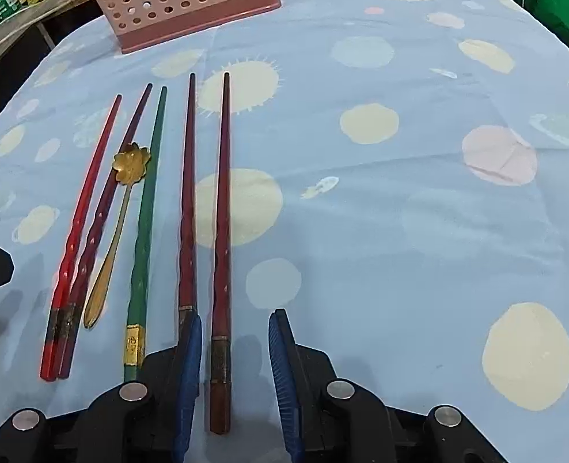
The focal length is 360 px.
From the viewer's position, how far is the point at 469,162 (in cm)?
17.0

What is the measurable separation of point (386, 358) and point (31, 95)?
47.5 cm

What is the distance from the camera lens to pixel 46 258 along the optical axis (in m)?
0.19

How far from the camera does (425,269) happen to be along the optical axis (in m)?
0.14

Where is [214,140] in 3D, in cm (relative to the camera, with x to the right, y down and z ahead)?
(-4.2, -5.7, 21.3)

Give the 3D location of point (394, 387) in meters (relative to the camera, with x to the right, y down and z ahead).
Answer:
(0.043, 0.058, 0.122)

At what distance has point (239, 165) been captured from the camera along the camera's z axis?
7.76 inches

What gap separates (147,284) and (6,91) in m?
0.65

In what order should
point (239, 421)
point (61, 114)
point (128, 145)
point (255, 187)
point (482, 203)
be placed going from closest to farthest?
point (239, 421)
point (482, 203)
point (255, 187)
point (128, 145)
point (61, 114)

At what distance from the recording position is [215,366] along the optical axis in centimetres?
13.3

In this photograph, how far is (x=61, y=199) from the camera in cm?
21.4

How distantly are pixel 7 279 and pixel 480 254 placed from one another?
0.23 meters

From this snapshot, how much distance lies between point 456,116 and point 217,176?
0.483 ft

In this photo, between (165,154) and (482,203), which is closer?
(482,203)

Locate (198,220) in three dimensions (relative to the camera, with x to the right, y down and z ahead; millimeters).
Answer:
(-44, -6, 180)

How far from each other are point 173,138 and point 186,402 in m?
0.18

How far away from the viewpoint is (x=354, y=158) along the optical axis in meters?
0.18

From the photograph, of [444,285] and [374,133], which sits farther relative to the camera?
[374,133]

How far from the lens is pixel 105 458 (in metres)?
0.05

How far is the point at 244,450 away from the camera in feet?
0.38

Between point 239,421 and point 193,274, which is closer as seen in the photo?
point 239,421

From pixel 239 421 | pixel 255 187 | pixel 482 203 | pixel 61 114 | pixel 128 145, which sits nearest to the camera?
pixel 239 421

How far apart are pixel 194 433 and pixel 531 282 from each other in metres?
0.16
